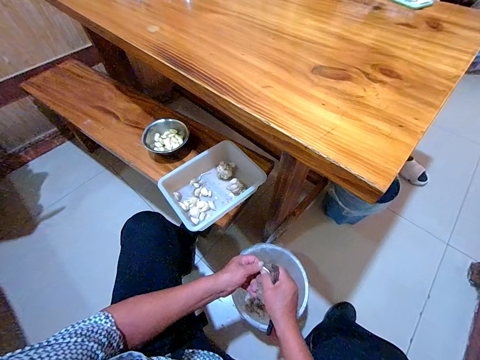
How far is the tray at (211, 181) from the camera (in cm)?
64.8
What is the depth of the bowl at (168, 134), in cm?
75.5
